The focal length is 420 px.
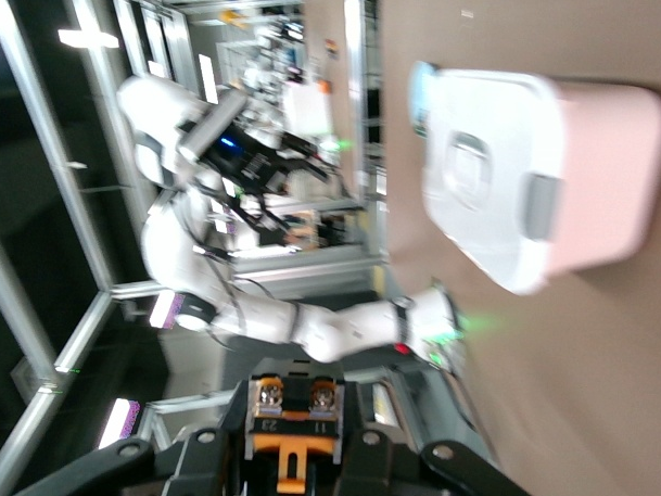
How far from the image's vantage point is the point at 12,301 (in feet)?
3.67

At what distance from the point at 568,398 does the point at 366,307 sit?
0.57 meters

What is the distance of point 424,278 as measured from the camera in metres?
1.28

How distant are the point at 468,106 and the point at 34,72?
1474 millimetres

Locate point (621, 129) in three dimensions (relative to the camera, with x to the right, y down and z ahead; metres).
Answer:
(0.286, -0.116, 0.411)

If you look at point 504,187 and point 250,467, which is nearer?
point 250,467

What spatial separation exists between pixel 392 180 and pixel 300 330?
0.71 meters

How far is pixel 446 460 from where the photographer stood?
0.342 ft

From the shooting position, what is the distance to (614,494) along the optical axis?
0.56 metres

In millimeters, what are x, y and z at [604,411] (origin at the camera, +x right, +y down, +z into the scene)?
(370, 222, 561)

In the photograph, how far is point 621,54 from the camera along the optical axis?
469 mm

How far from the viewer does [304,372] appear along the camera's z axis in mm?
140

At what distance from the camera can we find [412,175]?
4.163ft

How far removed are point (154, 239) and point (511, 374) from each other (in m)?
0.79

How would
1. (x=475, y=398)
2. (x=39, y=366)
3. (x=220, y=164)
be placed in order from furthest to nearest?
(x=39, y=366)
(x=475, y=398)
(x=220, y=164)

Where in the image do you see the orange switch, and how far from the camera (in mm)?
[294,410], 129 mm

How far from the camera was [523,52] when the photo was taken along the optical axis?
647mm

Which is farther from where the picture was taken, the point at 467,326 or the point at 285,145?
the point at 467,326
